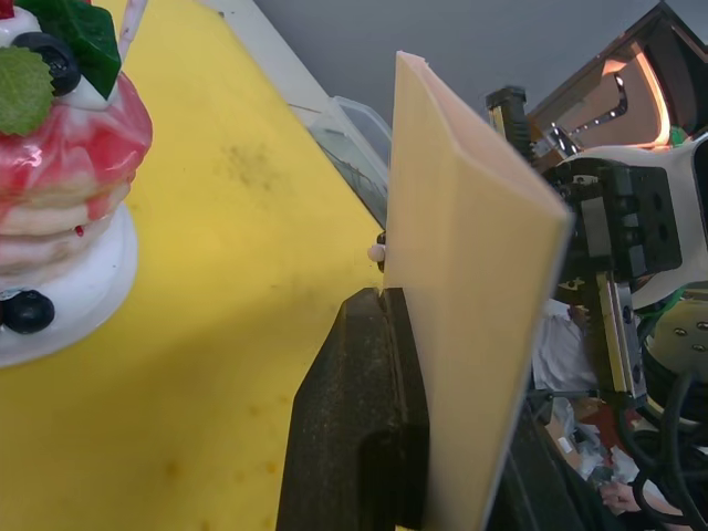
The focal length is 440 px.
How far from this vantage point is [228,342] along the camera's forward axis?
20.1 centimetres

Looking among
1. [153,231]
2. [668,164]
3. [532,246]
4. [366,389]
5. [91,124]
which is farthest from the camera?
[153,231]

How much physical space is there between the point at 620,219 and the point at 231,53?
403 millimetres

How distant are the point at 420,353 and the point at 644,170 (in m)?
0.121

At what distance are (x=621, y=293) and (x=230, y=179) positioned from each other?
0.761ft

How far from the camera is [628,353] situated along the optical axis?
14.2cm

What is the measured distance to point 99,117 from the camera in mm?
127

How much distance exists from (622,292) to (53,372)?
0.614 ft

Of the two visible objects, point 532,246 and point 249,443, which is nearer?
point 532,246

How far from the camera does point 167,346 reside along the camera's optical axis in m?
0.177

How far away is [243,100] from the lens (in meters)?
0.376

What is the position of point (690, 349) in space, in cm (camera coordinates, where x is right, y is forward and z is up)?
(17.8, 23.1, -4.3)

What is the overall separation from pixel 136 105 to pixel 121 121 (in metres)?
0.017

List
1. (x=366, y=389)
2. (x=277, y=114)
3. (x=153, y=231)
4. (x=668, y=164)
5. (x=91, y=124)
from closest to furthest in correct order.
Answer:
(x=366, y=389) < (x=91, y=124) < (x=668, y=164) < (x=153, y=231) < (x=277, y=114)

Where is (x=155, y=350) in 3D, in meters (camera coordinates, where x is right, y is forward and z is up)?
(-0.079, 0.172, -0.033)

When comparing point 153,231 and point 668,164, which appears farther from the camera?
point 153,231

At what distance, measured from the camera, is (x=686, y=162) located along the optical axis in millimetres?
151

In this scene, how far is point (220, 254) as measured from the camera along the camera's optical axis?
0.767 feet

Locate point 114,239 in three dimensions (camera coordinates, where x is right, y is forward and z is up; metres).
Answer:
(-0.097, 0.175, 0.011)

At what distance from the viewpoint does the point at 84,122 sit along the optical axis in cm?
12.2

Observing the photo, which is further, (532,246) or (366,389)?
(366,389)

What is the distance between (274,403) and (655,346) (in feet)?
0.683

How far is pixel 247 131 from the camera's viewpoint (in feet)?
1.135
